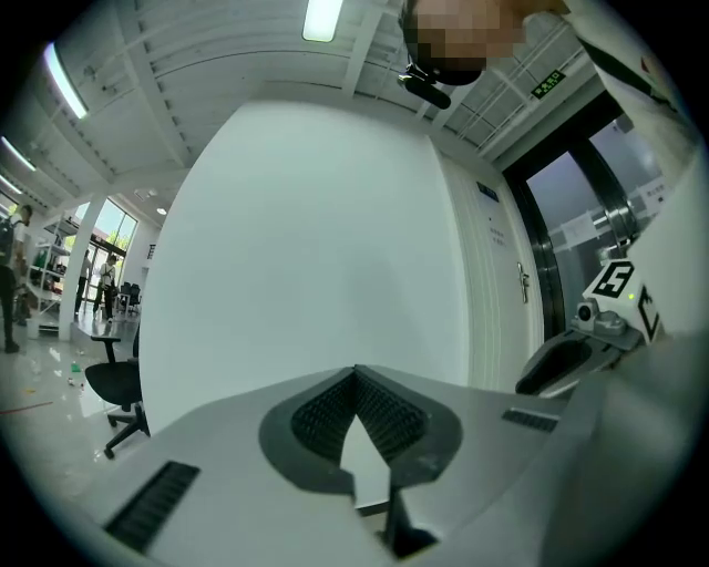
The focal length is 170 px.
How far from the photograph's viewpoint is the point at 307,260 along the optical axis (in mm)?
592

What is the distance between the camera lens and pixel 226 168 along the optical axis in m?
0.583

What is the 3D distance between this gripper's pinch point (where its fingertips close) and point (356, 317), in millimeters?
486

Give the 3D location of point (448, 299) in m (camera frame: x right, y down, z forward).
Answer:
(0.434, 0.076, 0.719)

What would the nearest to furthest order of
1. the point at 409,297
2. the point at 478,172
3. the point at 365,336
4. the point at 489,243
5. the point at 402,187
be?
1. the point at 365,336
2. the point at 409,297
3. the point at 402,187
4. the point at 489,243
5. the point at 478,172

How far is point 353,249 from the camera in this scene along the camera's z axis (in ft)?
2.133

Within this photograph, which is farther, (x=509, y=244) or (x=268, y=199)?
(x=509, y=244)

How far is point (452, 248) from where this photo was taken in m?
0.798

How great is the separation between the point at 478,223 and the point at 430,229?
518 millimetres

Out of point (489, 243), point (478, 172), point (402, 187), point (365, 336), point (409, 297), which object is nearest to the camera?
point (365, 336)

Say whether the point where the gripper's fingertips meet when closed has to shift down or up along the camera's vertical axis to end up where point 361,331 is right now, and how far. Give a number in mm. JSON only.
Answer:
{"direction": "down", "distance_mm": 120}

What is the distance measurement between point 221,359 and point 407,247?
0.841 meters

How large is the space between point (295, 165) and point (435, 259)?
81.3 centimetres

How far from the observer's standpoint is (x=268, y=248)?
565mm

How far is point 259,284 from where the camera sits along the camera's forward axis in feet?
1.737

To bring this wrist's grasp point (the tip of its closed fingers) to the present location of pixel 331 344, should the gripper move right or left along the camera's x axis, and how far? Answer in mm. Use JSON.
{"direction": "left", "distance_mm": 87}

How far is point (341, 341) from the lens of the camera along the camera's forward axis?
0.558 meters

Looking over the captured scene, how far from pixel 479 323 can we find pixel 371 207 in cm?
84.1

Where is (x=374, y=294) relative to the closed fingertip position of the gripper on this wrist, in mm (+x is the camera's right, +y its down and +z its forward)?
(68, -13, 520)

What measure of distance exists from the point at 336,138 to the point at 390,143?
36.3 centimetres

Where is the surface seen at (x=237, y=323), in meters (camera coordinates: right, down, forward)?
(-0.389, 0.135, 0.480)

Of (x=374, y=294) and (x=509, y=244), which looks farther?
(x=509, y=244)

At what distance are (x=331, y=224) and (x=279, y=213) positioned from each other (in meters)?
0.215

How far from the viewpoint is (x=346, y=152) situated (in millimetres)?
773

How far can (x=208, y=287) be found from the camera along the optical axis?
474 millimetres

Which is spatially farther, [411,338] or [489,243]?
[489,243]

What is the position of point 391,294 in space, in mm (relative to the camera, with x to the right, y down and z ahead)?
(145, 42, 648)
